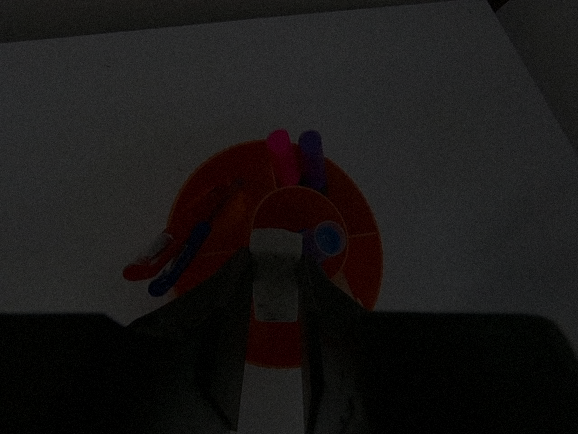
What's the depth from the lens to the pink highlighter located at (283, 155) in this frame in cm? 23 centimeters
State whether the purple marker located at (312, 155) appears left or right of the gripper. right
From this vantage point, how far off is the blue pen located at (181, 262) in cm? 18 centimeters
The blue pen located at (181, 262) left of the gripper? yes
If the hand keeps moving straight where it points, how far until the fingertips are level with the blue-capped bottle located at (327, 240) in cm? 2 centimeters
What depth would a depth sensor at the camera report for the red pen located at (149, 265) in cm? 16 centimeters
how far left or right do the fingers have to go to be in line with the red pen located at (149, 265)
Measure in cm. 6 centimeters left
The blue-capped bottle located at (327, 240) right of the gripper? yes
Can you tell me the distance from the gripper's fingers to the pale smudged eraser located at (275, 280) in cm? 1 centimeter
